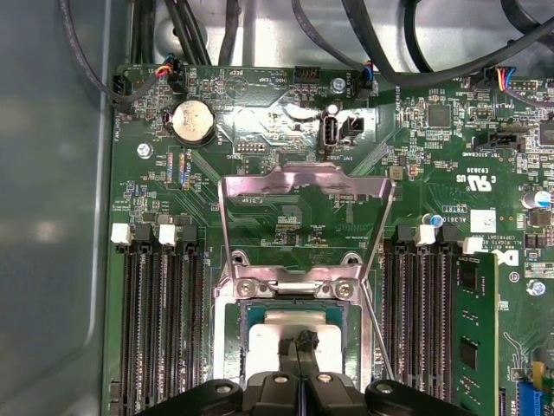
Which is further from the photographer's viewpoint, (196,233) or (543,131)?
(543,131)

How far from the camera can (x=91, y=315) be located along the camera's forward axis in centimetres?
15.7

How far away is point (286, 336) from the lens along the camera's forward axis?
0.159 meters

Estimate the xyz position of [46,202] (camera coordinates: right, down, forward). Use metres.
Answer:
(-0.084, -0.004, 0.125)

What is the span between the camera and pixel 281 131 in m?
0.171

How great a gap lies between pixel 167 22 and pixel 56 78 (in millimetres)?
82

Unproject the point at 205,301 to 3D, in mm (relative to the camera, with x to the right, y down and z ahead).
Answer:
(-34, 42, 165)

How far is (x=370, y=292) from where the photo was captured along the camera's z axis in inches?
6.59

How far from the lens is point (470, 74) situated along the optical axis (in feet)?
0.554

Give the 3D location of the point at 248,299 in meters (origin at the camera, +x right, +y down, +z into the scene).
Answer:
(-0.013, 0.041, 0.163)

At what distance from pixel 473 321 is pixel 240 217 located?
0.115 meters

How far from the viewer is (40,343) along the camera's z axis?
0.122 meters

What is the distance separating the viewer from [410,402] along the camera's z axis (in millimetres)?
89

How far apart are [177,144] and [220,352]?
0.339ft

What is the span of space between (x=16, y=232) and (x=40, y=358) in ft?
0.157

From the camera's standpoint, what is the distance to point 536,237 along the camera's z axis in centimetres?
17.1

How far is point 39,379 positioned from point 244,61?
171 millimetres

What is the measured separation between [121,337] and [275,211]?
9.5cm

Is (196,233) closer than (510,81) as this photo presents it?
Yes

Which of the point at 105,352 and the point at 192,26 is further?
the point at 192,26

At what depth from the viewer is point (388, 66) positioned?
148 millimetres
